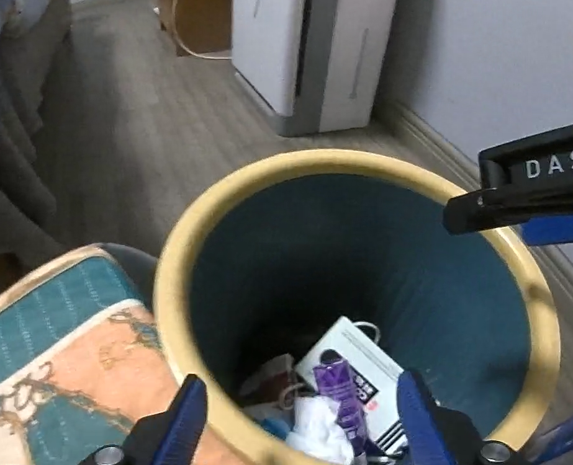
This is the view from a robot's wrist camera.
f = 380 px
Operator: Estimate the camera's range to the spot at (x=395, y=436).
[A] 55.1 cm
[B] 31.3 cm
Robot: B
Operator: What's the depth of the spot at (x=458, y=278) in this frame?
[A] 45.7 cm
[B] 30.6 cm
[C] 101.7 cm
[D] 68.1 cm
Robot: B
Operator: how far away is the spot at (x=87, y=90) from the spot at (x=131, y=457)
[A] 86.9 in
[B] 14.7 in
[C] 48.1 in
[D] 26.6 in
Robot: C
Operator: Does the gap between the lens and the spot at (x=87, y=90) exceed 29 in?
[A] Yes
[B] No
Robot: A
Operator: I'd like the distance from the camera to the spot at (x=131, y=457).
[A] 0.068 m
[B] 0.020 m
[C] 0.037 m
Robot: A
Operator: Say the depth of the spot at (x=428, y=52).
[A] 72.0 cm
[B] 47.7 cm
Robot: A
